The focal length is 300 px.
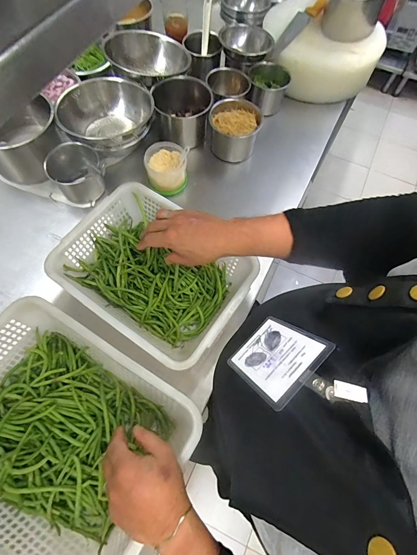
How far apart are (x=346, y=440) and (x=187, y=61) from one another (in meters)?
0.89

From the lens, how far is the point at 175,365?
18.84 inches

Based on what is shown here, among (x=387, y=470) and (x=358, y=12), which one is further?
(x=358, y=12)

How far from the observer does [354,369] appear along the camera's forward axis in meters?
0.26

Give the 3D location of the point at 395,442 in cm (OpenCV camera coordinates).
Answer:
(12.1, 10.7, 19.1)

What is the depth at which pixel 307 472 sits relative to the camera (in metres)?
0.21

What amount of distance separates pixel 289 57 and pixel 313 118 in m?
0.16

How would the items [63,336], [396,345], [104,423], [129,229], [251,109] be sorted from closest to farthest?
[396,345] → [104,423] → [63,336] → [129,229] → [251,109]

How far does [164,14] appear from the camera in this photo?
790 millimetres

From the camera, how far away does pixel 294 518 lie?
20.5 centimetres

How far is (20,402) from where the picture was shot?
490 mm

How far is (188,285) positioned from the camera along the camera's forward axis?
58.5 cm

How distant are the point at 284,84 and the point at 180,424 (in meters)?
0.86

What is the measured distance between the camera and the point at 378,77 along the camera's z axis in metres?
1.69

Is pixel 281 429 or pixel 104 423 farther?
pixel 104 423

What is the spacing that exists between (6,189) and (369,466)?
82.2 cm

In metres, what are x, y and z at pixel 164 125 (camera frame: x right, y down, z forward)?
(-0.113, -0.390, 0.761)

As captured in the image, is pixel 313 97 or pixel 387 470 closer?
pixel 387 470

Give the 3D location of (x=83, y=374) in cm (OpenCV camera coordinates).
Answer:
(-22.6, 17.7, 53.7)

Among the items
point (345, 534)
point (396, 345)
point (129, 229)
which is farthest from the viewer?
point (129, 229)

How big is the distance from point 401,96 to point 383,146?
1.121 ft

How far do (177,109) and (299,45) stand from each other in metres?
0.35

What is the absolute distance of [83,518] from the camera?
0.46m
